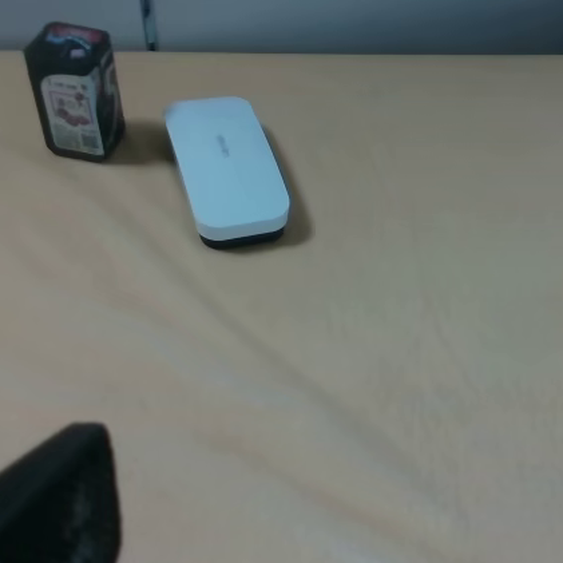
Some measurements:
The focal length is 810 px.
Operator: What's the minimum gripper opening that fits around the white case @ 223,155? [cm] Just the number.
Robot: 6.1
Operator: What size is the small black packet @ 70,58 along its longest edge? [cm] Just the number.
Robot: 8.8
